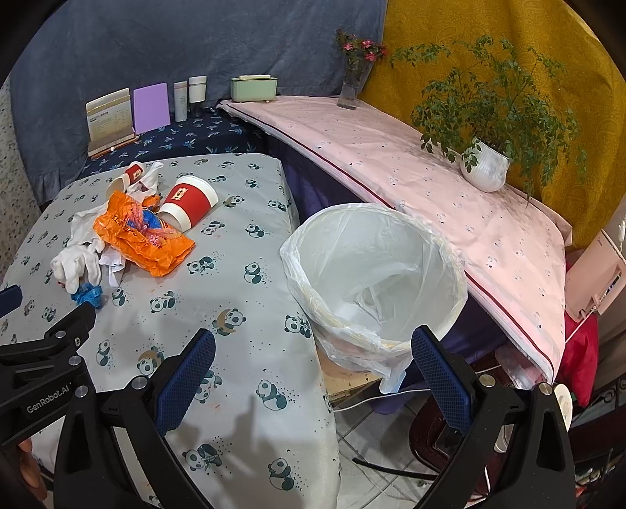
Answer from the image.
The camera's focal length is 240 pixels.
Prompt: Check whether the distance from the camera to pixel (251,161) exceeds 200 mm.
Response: yes

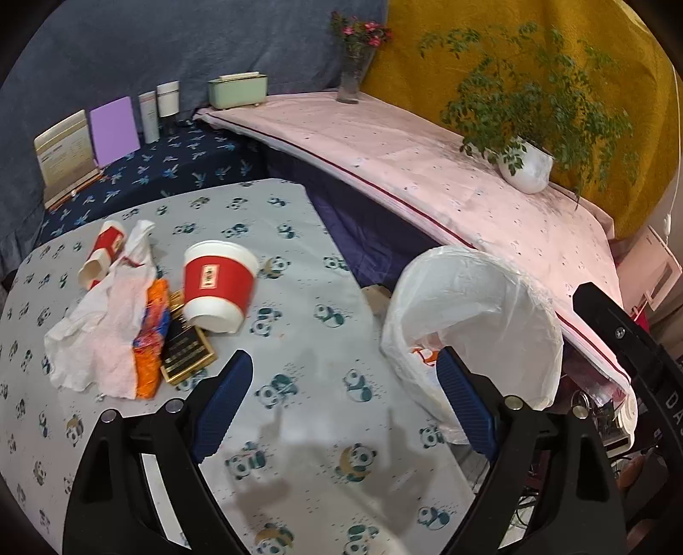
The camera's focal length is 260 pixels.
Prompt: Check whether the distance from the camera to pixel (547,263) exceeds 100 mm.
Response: yes

